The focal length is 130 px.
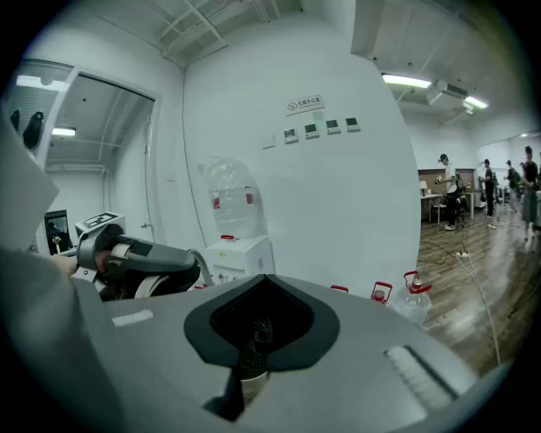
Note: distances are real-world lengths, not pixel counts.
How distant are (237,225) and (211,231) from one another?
1.537ft

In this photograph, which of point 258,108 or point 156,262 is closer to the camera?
point 156,262

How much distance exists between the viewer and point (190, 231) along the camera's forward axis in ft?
3.535

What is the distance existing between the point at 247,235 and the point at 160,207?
3.114 ft

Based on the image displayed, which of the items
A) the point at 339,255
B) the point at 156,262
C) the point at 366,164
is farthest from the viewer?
the point at 339,255

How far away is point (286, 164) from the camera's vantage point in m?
0.748

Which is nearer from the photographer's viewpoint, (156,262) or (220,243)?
(156,262)

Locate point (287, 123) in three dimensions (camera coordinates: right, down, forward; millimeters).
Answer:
(108, -581, 704)

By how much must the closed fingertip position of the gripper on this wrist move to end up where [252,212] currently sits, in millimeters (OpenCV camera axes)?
(-97, -65, 608)

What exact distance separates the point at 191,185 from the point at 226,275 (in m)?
0.845

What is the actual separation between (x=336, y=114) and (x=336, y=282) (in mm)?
1065

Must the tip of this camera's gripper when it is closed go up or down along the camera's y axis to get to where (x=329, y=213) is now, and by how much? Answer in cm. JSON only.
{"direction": "up", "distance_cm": 6.1}

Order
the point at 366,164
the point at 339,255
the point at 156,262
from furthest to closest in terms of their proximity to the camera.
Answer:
the point at 339,255 > the point at 366,164 > the point at 156,262

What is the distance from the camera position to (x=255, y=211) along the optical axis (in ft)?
2.464

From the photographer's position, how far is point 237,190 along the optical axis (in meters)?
0.643

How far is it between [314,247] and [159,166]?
1515 millimetres

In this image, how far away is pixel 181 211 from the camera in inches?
42.50

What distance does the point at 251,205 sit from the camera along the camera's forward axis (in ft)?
2.329

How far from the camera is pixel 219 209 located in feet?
2.105

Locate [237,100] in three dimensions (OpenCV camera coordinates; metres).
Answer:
(-0.254, -0.891, 0.780)

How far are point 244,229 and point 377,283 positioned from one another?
2.685 ft

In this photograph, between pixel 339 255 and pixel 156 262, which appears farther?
pixel 339 255

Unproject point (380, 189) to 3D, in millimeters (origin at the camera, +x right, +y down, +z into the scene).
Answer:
(629, -148, 591)

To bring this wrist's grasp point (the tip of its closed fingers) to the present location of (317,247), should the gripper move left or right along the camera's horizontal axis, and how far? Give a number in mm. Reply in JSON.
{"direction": "right", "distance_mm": 298}

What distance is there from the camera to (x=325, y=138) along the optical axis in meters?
0.651

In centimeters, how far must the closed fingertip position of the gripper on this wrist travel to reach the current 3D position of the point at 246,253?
49.7

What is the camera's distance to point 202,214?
101.7 cm
